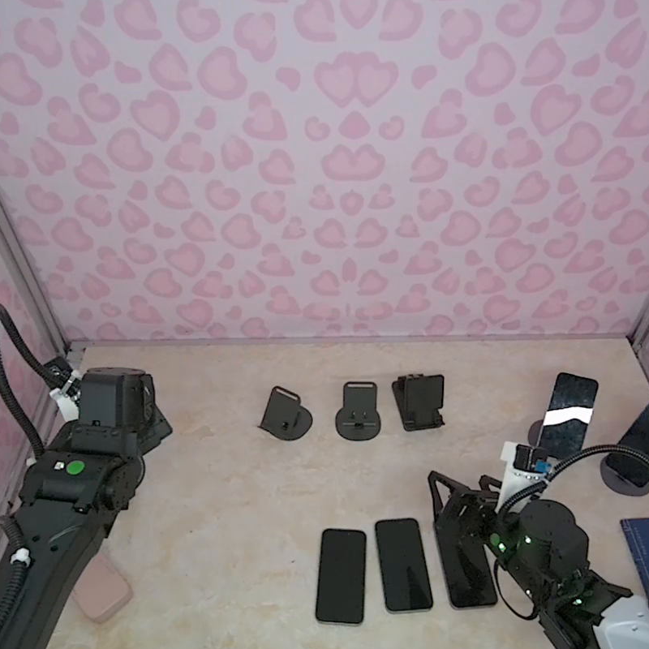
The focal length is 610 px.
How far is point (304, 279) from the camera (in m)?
1.150
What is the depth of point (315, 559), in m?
0.932
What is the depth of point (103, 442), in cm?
58.0
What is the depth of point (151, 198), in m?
1.018
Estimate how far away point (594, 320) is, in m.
1.246
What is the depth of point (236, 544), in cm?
95.7
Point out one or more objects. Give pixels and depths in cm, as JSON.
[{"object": "black phone", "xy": [342, 576], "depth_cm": 91.2}, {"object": "round stand", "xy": [284, 415], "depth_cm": 104.9}, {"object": "black phone", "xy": [404, 560], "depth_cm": 92.9}, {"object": "round stand", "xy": [358, 419], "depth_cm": 105.5}, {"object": "black phone", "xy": [569, 410], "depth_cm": 102.6}, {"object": "round stand", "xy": [617, 482], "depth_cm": 102.6}]
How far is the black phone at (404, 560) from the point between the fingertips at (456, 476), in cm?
17.0
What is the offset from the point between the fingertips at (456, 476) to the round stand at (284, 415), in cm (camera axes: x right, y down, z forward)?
-25.3, -7.8, 19.5
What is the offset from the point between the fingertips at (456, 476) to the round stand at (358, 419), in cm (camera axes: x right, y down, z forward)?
-12.5, -7.1, 20.2
